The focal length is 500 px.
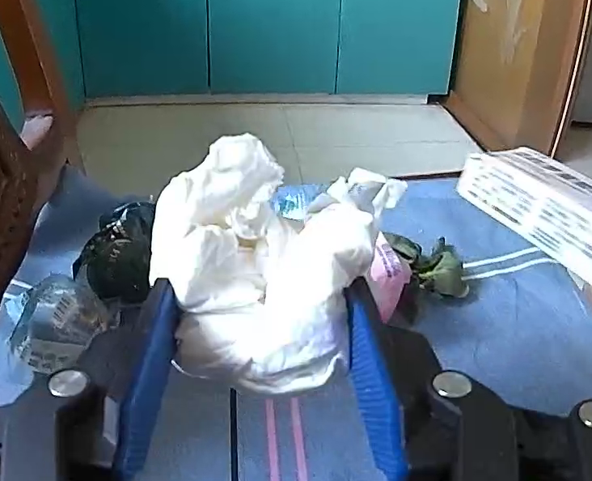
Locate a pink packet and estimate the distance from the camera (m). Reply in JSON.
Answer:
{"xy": [390, 272], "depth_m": 0.284}

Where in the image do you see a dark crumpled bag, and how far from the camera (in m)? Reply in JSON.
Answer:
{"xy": [116, 254], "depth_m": 0.297}

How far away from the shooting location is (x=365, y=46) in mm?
1514

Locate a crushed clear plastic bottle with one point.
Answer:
(57, 313)

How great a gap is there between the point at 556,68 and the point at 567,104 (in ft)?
0.31

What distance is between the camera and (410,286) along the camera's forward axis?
350mm

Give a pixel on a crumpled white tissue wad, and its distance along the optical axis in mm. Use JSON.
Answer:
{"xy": [258, 285], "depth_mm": 114}

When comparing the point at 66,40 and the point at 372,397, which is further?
the point at 66,40

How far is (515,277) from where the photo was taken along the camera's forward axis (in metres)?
0.35

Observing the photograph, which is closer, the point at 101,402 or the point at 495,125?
the point at 101,402

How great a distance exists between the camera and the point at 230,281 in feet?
0.37

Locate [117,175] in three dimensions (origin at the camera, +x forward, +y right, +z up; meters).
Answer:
(1.218, -0.459, 0.161)

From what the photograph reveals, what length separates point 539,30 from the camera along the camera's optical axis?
109.4 centimetres

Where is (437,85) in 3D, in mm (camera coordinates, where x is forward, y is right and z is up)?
(1641, 507, 530)

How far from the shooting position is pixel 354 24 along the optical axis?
1463mm

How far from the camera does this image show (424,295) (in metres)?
0.34

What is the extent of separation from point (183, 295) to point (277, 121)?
4.710ft

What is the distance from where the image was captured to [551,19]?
40.57 inches

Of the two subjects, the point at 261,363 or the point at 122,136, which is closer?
the point at 261,363

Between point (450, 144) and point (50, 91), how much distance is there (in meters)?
1.33

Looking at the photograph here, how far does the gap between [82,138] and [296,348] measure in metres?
1.42
